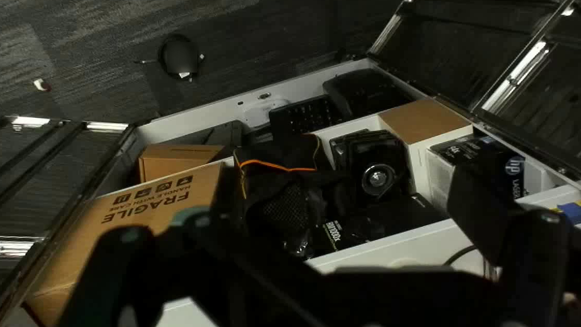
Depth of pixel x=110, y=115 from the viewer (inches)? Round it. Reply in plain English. Along the camera's viewing axis, pixel x=110, y=115 is 59 in out.
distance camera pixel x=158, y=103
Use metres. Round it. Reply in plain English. The estimated depth of pixel x=158, y=103 from the camera is 1.48 m.
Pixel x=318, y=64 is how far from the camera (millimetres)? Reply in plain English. Pixel x=318, y=64 sits 1463 mm from the camera.
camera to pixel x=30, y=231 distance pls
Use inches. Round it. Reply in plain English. Pixel x=30, y=231 lies at roughly 30 in from the camera.
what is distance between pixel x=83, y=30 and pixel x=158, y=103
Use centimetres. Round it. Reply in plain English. A straight line from pixel x=83, y=30 to pixel x=158, y=103 would be 36 cm long.
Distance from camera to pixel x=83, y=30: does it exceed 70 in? No.
